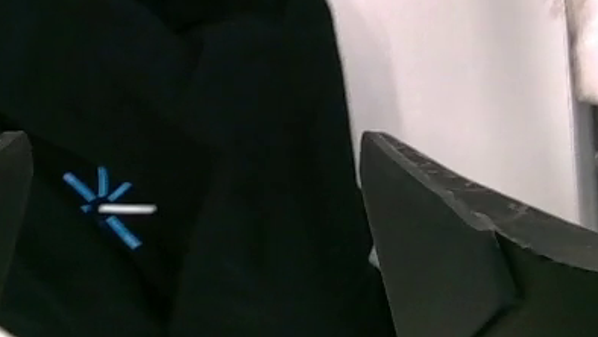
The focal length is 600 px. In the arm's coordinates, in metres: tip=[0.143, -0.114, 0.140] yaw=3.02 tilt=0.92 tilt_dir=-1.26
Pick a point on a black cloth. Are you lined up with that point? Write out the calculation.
Black cloth: pixel (167, 66)
Spot straight below the gripper: (334, 99)
Offset right in the image ≈ -0.072 m
Offset up in the image ≈ 0.013 m
Image right, in the arm's axes = (cos(yaw), sin(yaw)) = (cos(3.02), sin(3.02)) = (-0.993, 0.121)
Image up, in the arm's axes = (-sin(yaw), cos(yaw)) = (-0.121, -0.993)
Move = offset right * image right + offset up * image up = -0.072 * (-0.993, 0.121) + 0.013 * (-0.121, -0.993) = (0.070, -0.022) m
Goal = tip + move = (0.143, -0.114) + (0.070, -0.022) = (0.213, -0.136) m
Length of the move = sqrt(0.070^2 + (-0.022)^2) = 0.073 m
Lined up (within 0.02 m)? 0.073 >= 0.02, so no
